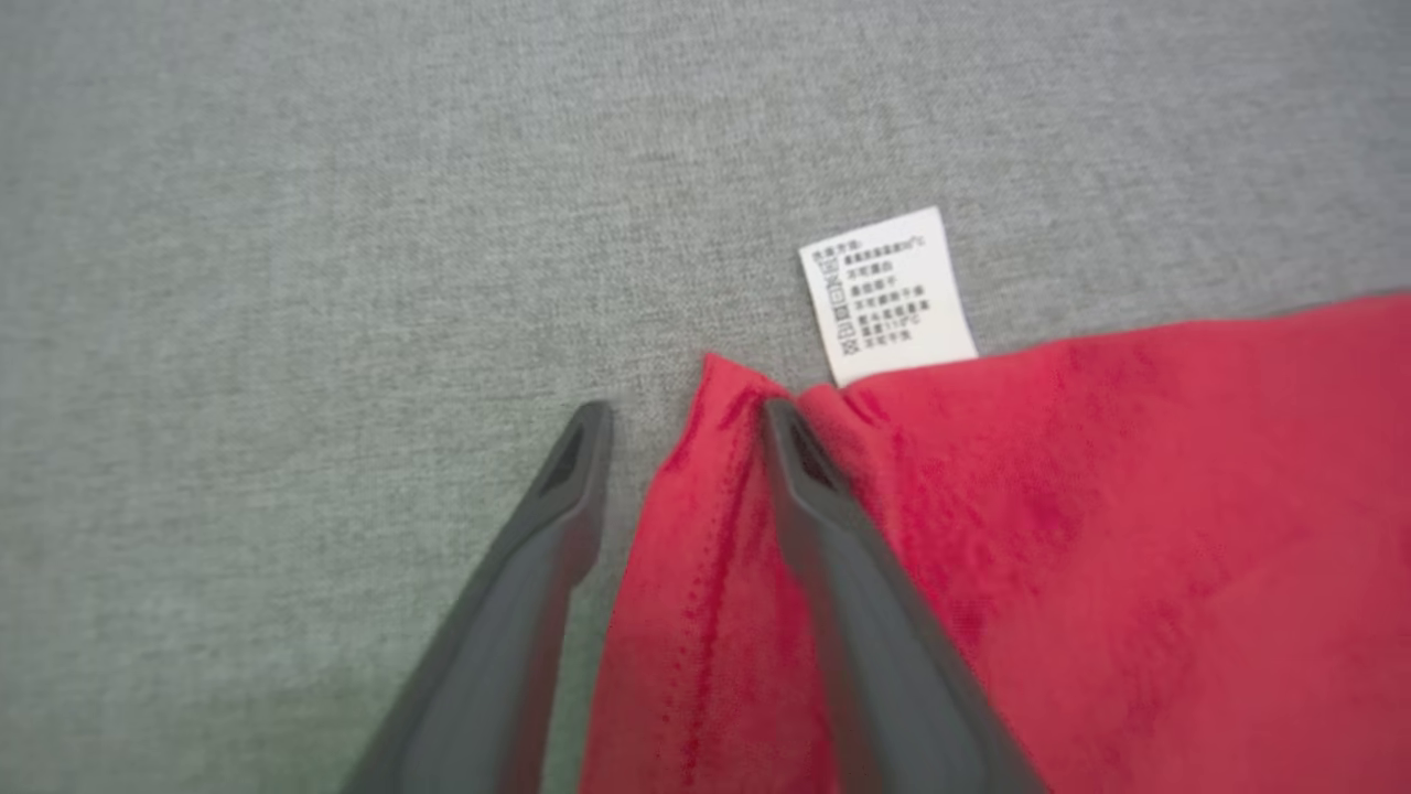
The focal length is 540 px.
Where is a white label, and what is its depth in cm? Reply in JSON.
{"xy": [889, 310], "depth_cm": 9.9}
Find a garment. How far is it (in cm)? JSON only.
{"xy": [1133, 494], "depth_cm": 9.3}
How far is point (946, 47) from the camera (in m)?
0.114
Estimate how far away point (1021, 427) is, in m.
0.097
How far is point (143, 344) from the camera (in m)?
0.103
